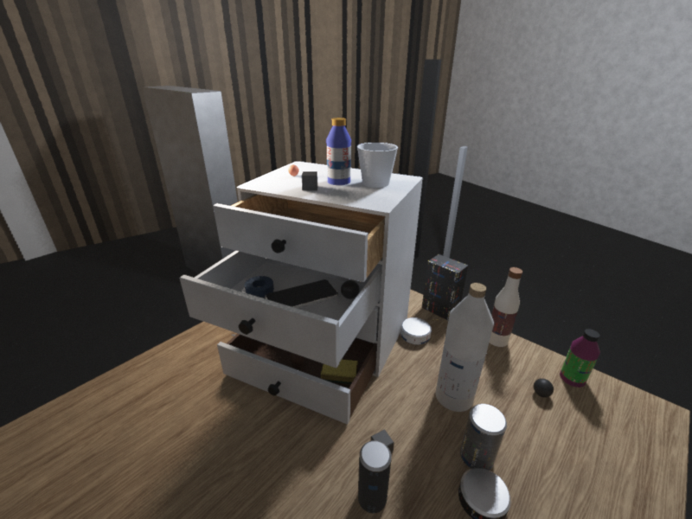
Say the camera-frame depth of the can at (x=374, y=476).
58 centimeters
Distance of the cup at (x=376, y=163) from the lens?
79 centimeters
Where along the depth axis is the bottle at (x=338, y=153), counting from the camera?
80 centimeters
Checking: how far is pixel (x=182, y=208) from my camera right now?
247 centimeters
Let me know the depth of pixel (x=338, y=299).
81 centimeters
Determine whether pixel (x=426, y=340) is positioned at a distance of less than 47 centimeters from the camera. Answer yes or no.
no
